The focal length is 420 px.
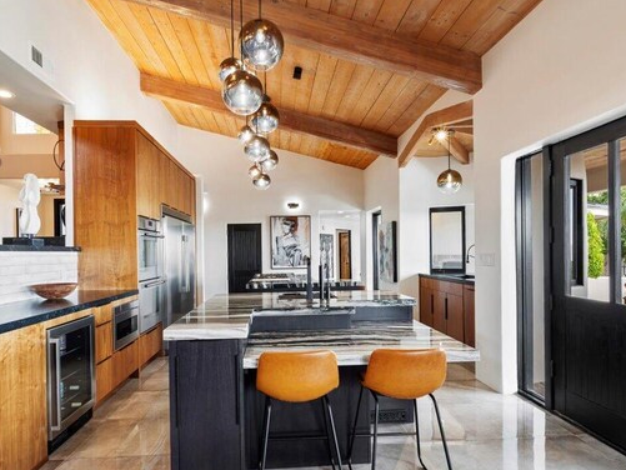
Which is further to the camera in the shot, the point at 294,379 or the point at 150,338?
the point at 150,338

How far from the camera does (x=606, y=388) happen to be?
281 cm

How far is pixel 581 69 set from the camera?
9.12ft

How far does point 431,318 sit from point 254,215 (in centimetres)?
437

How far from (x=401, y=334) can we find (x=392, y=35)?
105 inches

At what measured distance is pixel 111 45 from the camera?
5.09m

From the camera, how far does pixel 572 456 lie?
2.60 m

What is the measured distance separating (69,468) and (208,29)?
13.7 ft

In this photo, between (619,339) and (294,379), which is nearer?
(294,379)

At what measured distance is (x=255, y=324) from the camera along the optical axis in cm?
265

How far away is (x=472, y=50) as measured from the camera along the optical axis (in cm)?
395

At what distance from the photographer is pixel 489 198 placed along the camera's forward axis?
13.0 feet

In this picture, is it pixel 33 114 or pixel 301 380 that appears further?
pixel 33 114

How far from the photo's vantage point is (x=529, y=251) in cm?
377

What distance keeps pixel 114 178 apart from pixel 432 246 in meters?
4.79

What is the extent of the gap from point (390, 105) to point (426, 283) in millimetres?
2543

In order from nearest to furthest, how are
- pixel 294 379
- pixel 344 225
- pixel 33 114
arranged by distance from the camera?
1. pixel 294 379
2. pixel 33 114
3. pixel 344 225

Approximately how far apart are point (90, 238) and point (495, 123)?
152 inches

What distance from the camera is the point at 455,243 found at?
6.75 metres

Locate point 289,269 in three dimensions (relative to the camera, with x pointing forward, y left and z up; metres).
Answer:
(8.80, 0.51, -0.73)

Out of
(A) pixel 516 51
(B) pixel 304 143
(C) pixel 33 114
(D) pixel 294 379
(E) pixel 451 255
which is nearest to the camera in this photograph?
(D) pixel 294 379

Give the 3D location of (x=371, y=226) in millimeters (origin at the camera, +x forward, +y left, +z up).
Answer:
(9142, -1266, 168)

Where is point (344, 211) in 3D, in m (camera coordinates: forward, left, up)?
(9.12, -0.67, 0.49)
